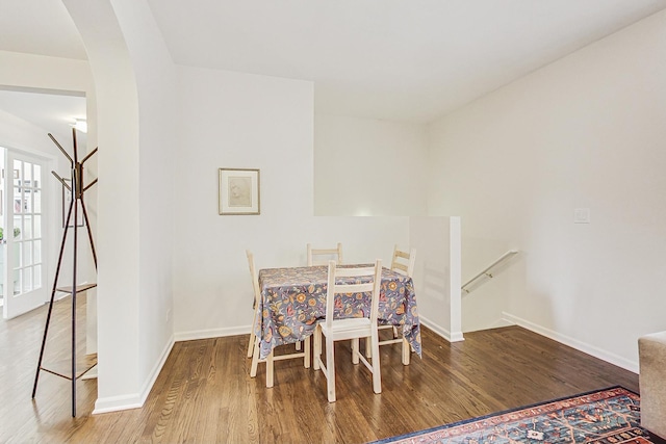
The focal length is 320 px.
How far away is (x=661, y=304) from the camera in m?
2.39

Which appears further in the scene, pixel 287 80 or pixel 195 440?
pixel 287 80

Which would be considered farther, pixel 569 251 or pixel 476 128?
pixel 476 128

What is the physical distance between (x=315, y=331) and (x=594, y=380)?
214 centimetres

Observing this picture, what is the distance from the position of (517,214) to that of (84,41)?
406 centimetres

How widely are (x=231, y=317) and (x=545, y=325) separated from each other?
3.27m

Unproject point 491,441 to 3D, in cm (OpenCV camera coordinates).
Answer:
(88, 121, 176)

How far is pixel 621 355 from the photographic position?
2617mm

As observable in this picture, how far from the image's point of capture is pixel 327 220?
12.1 feet

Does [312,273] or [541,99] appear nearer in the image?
[312,273]

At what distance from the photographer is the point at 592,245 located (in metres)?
2.84

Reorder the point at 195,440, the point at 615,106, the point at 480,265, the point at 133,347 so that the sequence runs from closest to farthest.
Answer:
the point at 195,440, the point at 133,347, the point at 615,106, the point at 480,265

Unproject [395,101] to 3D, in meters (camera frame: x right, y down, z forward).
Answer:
(0.85, -1.63, 4.29)

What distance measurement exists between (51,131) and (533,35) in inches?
252

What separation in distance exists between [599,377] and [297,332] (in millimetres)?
2339

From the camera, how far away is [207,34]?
8.84 feet

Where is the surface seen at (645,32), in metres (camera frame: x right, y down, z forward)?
(2.43, -1.47, 2.47)

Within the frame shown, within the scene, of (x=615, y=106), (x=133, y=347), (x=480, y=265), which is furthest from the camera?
(x=480, y=265)

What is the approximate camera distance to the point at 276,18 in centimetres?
247

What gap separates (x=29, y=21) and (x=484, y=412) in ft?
13.4

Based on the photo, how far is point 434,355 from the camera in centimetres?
288

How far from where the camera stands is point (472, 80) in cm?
362

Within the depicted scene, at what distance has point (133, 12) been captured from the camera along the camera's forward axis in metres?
2.02
